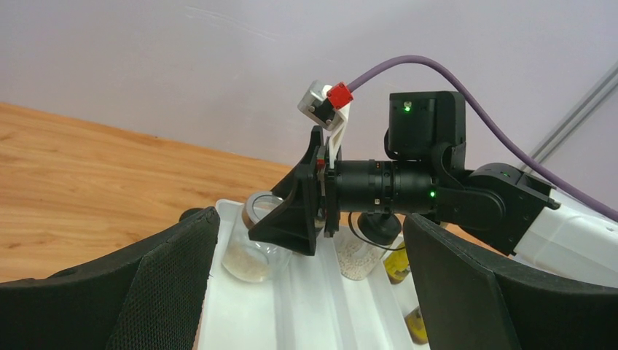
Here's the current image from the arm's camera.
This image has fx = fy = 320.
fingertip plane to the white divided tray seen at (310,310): 5.3 centimetres.
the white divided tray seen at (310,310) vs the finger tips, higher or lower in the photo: Lower.
